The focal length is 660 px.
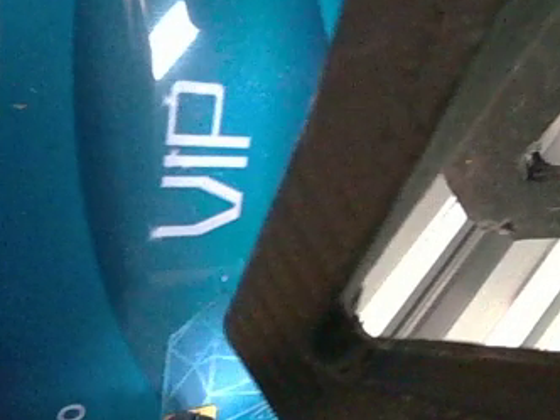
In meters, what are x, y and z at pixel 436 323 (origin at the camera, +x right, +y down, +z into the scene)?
(0.033, 0.024, 0.135)

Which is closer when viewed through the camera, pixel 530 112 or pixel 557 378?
pixel 557 378

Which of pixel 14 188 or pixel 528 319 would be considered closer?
pixel 14 188

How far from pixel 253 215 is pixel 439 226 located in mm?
55

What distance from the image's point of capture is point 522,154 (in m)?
0.103

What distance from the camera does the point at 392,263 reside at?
13.2 cm

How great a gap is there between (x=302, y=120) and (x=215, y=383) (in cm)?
4.1

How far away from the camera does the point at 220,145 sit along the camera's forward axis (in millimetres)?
88

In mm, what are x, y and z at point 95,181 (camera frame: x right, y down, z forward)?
(-22, -3, 82)

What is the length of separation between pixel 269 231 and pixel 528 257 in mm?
90

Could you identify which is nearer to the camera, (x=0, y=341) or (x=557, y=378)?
(x=557, y=378)

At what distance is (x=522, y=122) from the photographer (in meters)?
0.101

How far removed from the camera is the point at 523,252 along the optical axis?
0.434 ft

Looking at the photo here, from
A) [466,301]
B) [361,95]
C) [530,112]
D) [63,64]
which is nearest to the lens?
[361,95]

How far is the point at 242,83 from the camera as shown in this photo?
0.287 ft

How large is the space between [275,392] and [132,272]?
0.028 m

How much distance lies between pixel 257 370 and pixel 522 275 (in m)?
0.081

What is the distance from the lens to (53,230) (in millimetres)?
82

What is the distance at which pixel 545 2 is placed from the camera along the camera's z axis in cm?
3.5

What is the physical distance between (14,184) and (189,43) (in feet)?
0.086

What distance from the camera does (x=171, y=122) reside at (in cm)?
8.5

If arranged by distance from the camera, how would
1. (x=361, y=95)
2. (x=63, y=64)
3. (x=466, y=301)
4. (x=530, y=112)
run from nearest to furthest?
(x=361, y=95) < (x=63, y=64) < (x=530, y=112) < (x=466, y=301)

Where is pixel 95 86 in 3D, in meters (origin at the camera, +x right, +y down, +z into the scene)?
(-0.021, -0.014, 0.079)
